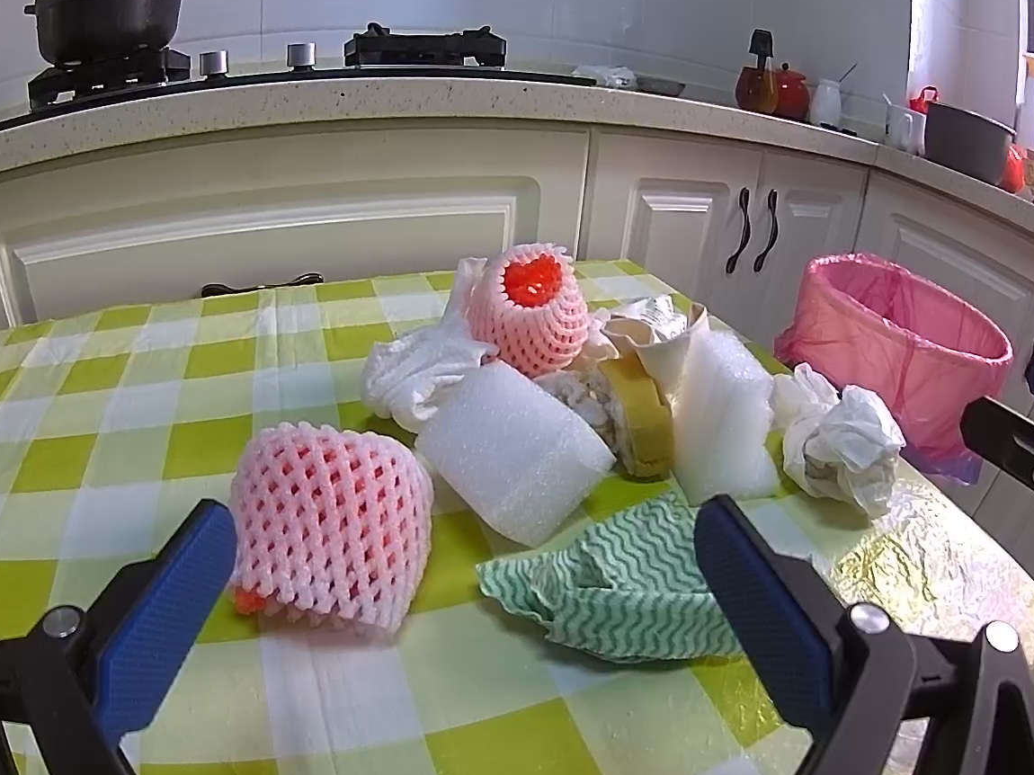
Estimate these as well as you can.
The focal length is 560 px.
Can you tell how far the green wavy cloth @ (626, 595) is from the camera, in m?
0.186 m.
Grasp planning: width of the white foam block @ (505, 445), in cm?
8.1 cm.
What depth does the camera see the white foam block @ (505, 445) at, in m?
0.238 m.
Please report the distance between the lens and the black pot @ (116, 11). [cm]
51.2 cm.
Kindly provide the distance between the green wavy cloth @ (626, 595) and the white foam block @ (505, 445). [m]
0.083 m.
